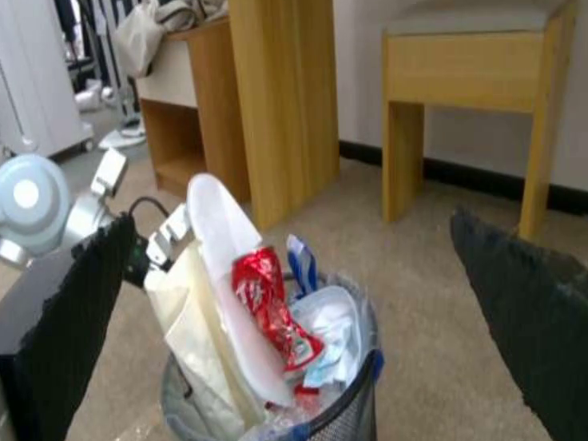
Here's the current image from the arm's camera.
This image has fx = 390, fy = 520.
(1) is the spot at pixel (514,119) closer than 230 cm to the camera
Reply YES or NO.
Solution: YES
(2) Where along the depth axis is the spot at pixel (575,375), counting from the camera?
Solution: 8.5 cm
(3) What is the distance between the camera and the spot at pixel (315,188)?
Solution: 130.1 cm
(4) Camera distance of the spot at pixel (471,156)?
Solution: 116.6 cm
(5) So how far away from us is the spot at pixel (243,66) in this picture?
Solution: 100.7 cm
